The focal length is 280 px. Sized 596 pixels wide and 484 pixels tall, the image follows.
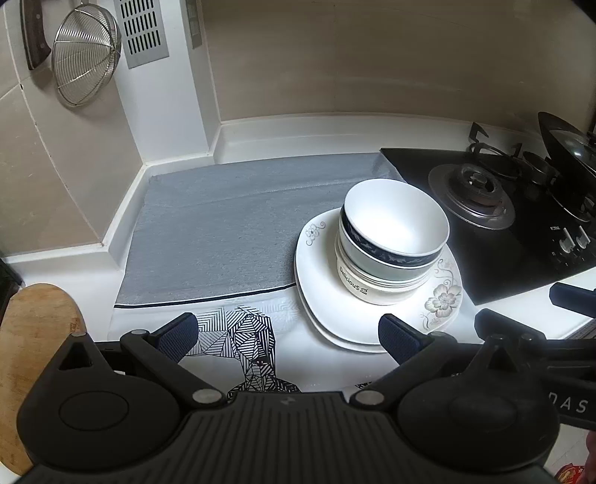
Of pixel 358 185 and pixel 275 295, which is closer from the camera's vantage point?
pixel 358 185

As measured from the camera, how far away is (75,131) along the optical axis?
0.286 metres

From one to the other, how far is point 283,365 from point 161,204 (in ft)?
1.170

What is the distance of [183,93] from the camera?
0.440 meters

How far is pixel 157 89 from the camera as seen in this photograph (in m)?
0.419

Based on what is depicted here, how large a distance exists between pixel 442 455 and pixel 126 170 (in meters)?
0.566

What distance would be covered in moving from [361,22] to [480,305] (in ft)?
2.070

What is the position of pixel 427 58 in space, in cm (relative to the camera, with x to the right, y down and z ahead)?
(33.9, -49.5, 53.1)

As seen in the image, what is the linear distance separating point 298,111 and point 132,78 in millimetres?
403

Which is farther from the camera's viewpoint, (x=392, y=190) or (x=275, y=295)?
(x=275, y=295)

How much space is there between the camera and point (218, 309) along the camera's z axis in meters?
0.344

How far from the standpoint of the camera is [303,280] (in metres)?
0.321

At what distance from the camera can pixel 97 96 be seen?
32.4 centimetres

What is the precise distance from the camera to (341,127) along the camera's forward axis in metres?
0.658

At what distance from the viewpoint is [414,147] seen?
2.126ft

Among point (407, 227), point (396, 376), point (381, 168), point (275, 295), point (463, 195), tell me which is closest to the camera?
point (396, 376)

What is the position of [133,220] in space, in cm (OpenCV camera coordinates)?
(-28.8, -5.3, 43.3)

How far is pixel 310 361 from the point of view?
299 millimetres

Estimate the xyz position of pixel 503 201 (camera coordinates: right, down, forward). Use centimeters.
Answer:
(46.1, -10.8, 48.9)

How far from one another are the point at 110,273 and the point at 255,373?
29.4 cm

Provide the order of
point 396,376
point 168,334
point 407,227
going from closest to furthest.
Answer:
point 396,376 < point 168,334 < point 407,227

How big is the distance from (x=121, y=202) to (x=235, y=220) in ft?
0.702

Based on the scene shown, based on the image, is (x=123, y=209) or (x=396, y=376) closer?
(x=396, y=376)
